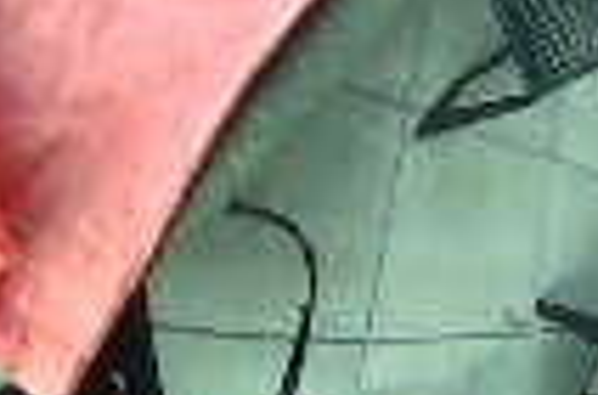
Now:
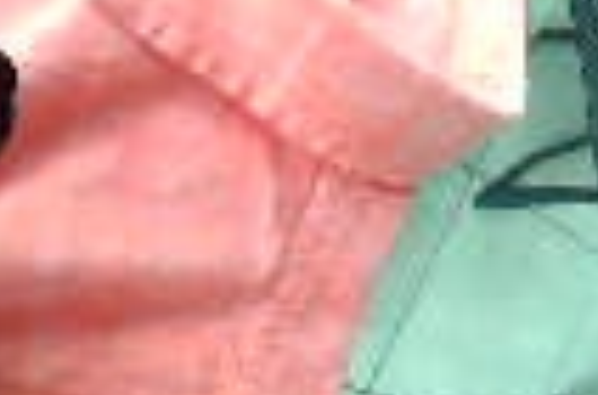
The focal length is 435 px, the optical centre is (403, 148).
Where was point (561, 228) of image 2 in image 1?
[502, 140]
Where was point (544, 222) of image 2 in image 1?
[485, 138]
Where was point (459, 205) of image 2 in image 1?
[403, 143]
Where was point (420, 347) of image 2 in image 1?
[405, 284]
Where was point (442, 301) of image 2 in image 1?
[412, 235]
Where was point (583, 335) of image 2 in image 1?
[550, 234]
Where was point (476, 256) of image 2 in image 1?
[433, 184]
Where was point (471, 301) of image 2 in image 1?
[438, 228]
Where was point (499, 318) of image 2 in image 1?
[469, 237]
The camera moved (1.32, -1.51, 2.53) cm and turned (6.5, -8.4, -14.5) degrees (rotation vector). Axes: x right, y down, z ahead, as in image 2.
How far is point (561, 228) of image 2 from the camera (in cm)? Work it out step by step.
In image 1: (502, 140)
Lens distortion: too large to triangulate
Depth by eye ≈ 121.0 cm
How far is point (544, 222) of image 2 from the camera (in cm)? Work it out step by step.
In image 1: (485, 138)
Lens distortion: small
Corrected for the turn = (485, 138) rotated by (-6.5, 8.4, 14.5) degrees = (547, 218)
Disparity in y = 218 − 222 = -4 px, too small to triangulate
Depth by eye ≈ 118.3 cm
